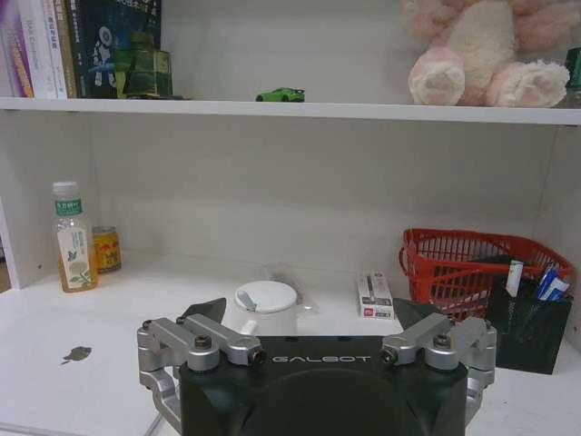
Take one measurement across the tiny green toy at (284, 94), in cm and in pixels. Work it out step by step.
True size: about 7.3 cm
Opposite edges: (260, 94), (304, 95)
Size in pixels = sqrt((304 - 260)^2 + (95 - 94)^2) = 44 px
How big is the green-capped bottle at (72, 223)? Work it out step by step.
True size: about 20.5 cm
Opposite edges: (67, 181), (80, 290)
Size in pixels = sqrt((80 - 67)^2 + (290 - 181)^2) = 110 px
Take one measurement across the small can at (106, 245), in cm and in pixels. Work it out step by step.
True size: about 9.7 cm
Opposite edges: (104, 226), (110, 272)
Size in pixels = sqrt((110 - 104)^2 + (272 - 226)^2) = 46 px
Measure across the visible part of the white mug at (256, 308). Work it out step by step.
True size: about 8.1 cm
Opposite edges: (234, 308), (296, 308)
Size in pixels = 296 - 234 = 62 px
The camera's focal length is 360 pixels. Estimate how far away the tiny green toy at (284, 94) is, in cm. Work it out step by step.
Depth = focal length * true size / size in pixels = 360 * 7.3 / 44 = 59.7 cm
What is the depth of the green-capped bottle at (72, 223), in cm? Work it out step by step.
Depth = focal length * true size / size in pixels = 360 * 20.5 / 110 = 67.1 cm
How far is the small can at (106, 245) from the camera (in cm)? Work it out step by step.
Depth = focal length * true size / size in pixels = 360 * 9.7 / 46 = 75.9 cm
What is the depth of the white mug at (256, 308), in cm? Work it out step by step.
Depth = focal length * true size / size in pixels = 360 * 8.1 / 62 = 47.0 cm
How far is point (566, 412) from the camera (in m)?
0.42
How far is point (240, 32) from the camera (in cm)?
69.7
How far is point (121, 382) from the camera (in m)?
0.43
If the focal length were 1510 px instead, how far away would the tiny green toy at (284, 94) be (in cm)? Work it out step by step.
Depth = focal length * true size / size in pixels = 1510 * 7.3 / 44 = 250.5 cm
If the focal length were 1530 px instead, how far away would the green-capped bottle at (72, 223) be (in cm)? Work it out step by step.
Depth = focal length * true size / size in pixels = 1530 * 20.5 / 110 = 285.1 cm
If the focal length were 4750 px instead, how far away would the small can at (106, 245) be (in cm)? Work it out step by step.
Depth = focal length * true size / size in pixels = 4750 * 9.7 / 46 = 1001.6 cm
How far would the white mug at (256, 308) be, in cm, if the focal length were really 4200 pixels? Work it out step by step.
Depth = focal length * true size / size in pixels = 4200 * 8.1 / 62 = 548.7 cm
